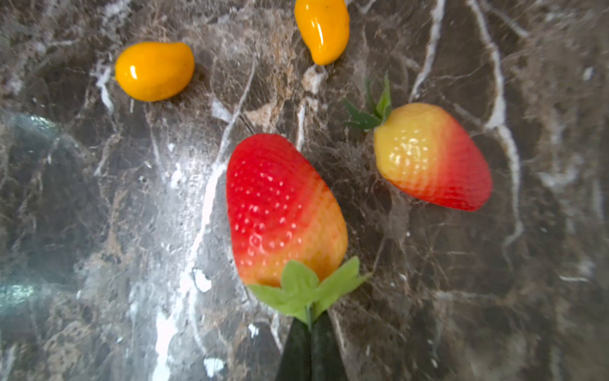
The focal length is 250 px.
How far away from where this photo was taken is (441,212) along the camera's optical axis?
13.2cm

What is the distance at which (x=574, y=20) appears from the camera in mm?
136

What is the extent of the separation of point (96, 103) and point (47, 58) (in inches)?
1.73

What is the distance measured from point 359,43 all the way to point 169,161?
0.126m

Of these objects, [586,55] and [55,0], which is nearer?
[586,55]

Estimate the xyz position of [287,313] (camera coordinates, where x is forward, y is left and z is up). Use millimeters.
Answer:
(82, 5, -36)

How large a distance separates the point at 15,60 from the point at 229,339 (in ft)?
0.664

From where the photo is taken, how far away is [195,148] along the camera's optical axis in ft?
0.468

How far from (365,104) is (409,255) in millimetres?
80

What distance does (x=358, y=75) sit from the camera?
0.141 m

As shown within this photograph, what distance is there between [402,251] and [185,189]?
0.121m

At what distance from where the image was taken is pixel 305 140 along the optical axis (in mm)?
139

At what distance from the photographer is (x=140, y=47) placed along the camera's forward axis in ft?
0.418

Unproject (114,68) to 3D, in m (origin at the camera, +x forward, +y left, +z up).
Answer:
(0.150, 0.114, 0.069)

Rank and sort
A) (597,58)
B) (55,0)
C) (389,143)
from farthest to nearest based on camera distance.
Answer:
(55,0) → (597,58) → (389,143)

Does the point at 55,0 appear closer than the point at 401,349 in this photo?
No

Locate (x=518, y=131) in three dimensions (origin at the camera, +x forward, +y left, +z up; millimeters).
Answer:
(133, -116, 30)

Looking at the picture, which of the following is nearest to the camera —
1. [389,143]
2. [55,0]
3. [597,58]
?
[389,143]

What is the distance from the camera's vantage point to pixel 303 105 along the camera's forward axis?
0.141 meters

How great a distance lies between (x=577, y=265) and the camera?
12.5 centimetres

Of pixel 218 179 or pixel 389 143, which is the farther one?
pixel 218 179

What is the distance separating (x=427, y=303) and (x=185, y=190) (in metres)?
0.139

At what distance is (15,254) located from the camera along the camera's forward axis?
0.144m
